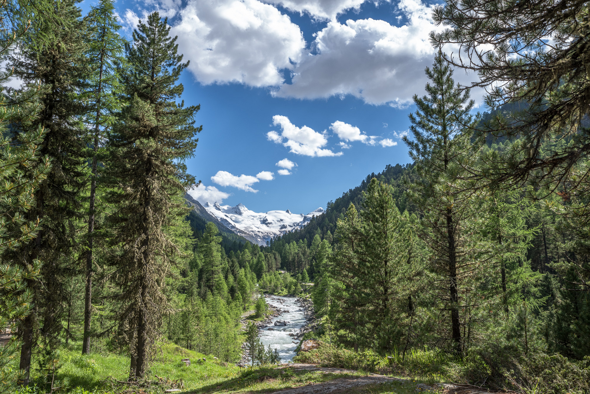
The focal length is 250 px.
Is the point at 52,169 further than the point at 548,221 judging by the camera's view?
No

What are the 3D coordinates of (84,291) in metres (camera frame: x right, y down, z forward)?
(-13.88, 6.23, 16.77)

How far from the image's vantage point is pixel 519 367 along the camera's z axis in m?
5.69

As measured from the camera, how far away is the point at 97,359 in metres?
12.8

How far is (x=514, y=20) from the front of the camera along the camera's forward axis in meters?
4.33

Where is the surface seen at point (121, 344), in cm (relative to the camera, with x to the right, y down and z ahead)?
(-674, 573, 992)

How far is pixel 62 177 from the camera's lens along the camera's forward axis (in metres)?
9.41

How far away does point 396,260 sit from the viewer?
14.6 meters

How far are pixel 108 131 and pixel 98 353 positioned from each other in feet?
41.9

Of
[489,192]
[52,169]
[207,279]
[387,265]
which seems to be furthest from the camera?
[207,279]

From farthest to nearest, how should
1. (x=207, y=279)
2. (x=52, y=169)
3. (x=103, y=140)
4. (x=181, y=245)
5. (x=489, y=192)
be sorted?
1. (x=207, y=279)
2. (x=181, y=245)
3. (x=103, y=140)
4. (x=52, y=169)
5. (x=489, y=192)

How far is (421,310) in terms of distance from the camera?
11531mm

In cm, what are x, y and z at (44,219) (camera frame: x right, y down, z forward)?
(-809, 71, 822)

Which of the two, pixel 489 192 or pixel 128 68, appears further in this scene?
pixel 128 68

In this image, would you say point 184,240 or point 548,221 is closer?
point 184,240

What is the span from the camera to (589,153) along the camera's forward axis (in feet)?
13.3

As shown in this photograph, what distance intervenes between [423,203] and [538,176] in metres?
6.00

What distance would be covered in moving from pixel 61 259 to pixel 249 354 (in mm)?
35024

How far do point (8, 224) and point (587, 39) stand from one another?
32.4 feet

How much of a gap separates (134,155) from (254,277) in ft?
218

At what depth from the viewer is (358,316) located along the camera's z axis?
51.6 ft

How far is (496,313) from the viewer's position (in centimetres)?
980

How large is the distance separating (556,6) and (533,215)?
149ft
